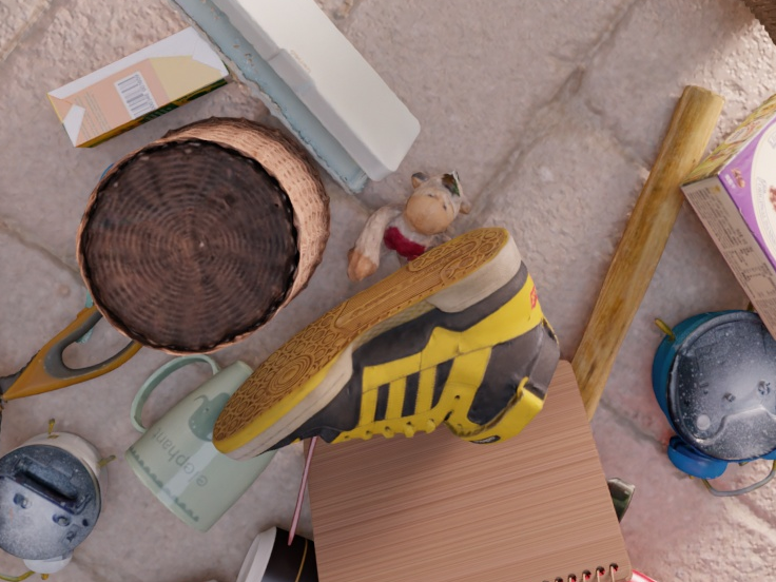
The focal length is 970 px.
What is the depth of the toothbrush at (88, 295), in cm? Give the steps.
Edge pixels: (106, 166), (84, 343)
Real size across the view ≈ 13.0 cm
Apparent size = √((106 − 84)² + (343 − 166)²) = 178 px
Depth = focal length × real size ÷ apparent size = 970 × 13.0 ÷ 178 = 70.8 cm
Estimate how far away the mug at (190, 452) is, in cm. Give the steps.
Edge pixels: (141, 482), (252, 371)
Real size across the view ≈ 11.5 cm
Apparent size = √((252 − 141)² + (482 − 371)²) = 157 px
Depth = focal length × real size ÷ apparent size = 970 × 11.5 ÷ 157 = 71.1 cm
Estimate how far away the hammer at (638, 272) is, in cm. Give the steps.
Edge pixels: (710, 89), (580, 396)
Real size across the view ≈ 25.6 cm
Apparent size = √((710 − 580)² + (396 − 89)²) = 333 px
Depth = focal length × real size ÷ apparent size = 970 × 25.6 ÷ 333 = 74.6 cm
